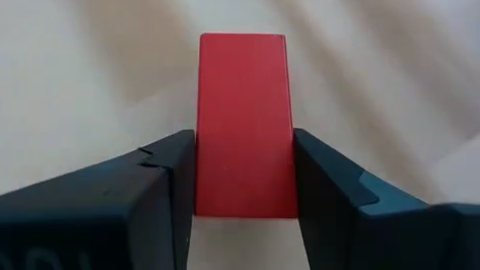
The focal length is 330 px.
Input: Measure the width of the red block at pixel 245,151 from the image.
Output: 2.8cm.
Input: Estimate the actual length of the red block at pixel 245,151.
Output: 5.7cm.
